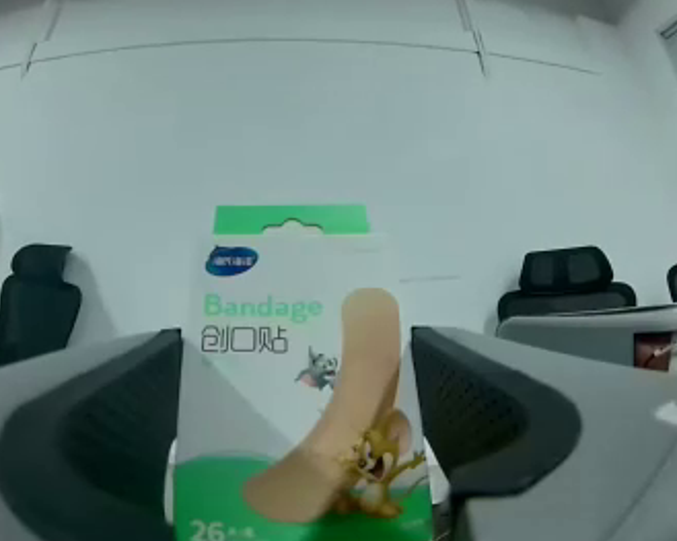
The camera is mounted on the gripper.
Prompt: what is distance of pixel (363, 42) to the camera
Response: 121.2cm.

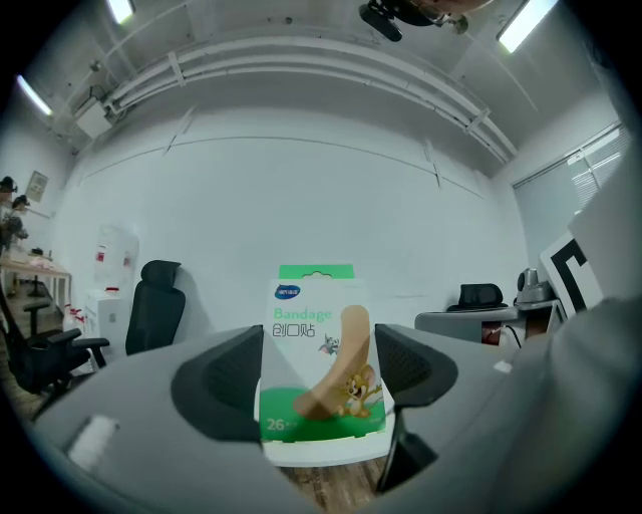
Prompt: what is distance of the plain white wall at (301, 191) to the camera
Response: 91.2cm.

